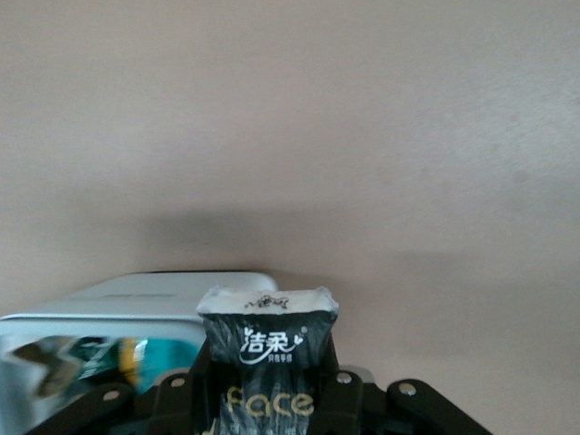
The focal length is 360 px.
The spot at pixel (71, 125) is how far from the camera? Give it in mm. Tell me briefly.
Close to 308 mm.
Compare the depth of the spot at pixel (478, 335) and the spot at pixel (232, 351). Which is farther? Tell me briefly.
The spot at pixel (478, 335) is farther.
Need to know the nearer one: the spot at pixel (319, 10) or the spot at pixel (29, 295). Tell me briefly.
Closer: the spot at pixel (319, 10)
What's the depth to the spot at pixel (408, 143)? Give it in mm. Tell me briefly.
The camera is 252 mm from the spot at pixel (408, 143).
How much distance separates the camera from the spot at pixel (403, 233)? Give it in mm. Tell me briefly.
Around 258 mm.
